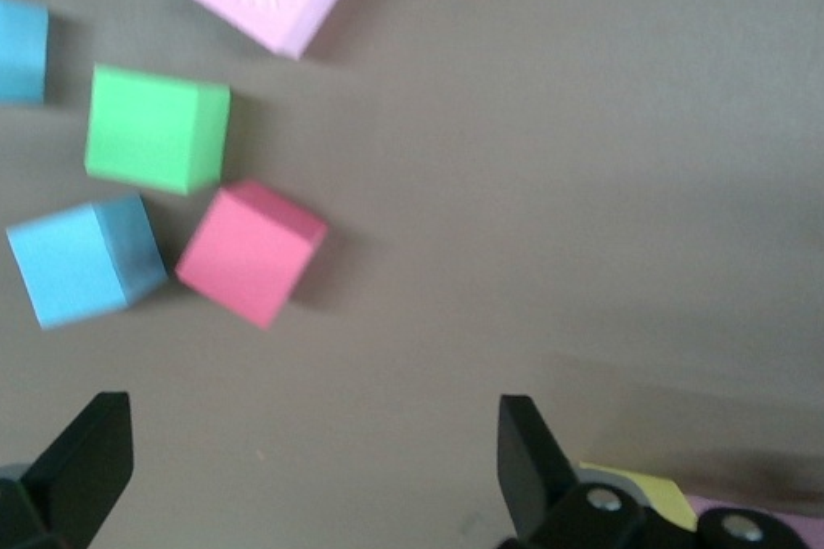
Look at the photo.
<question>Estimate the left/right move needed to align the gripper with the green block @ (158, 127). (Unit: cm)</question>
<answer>Should be 10.0 cm to the left.</answer>
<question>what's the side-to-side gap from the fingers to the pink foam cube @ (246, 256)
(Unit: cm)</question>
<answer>5.1 cm to the left or so.</answer>
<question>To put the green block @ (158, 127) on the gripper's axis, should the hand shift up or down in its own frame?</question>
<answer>Go up.</answer>
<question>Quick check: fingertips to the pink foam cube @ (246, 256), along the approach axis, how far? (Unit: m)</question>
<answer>The pink foam cube @ (246, 256): 0.192 m.</answer>
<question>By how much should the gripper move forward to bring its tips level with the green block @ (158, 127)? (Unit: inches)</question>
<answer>Approx. 7.6 in.</answer>
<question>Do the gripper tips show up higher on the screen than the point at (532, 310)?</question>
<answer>No.</answer>
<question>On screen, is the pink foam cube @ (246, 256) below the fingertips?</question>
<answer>No.</answer>
